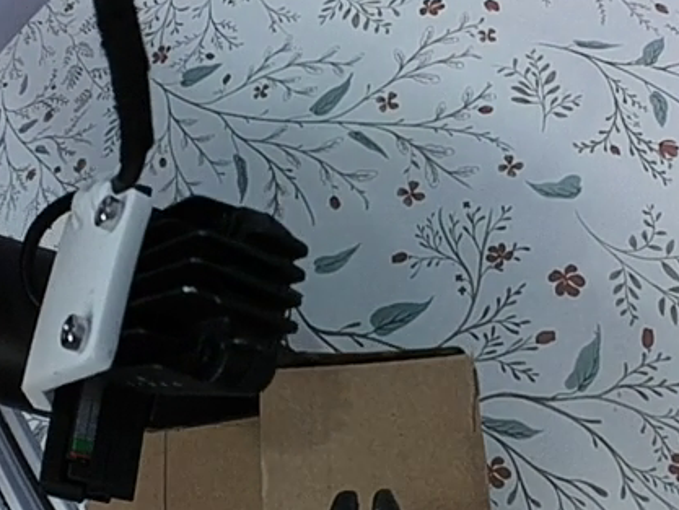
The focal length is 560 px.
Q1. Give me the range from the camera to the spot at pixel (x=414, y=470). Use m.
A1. From the lens, the spot at pixel (x=414, y=470) is about 0.136 metres away.

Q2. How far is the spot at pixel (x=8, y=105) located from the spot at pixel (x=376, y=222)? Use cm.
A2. Between the spot at pixel (x=8, y=105) and the spot at pixel (x=376, y=222), the distance is 38.5 centimetres.

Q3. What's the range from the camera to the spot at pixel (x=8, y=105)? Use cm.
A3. The spot at pixel (x=8, y=105) is at a depth of 44.6 centimetres.

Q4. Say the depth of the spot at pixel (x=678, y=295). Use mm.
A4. The distance between the lens and the spot at pixel (x=678, y=295) is 229 millimetres.

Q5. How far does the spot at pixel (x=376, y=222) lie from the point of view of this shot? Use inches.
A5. From where the picture was taken, the spot at pixel (x=376, y=222) is about 11.4 inches away.

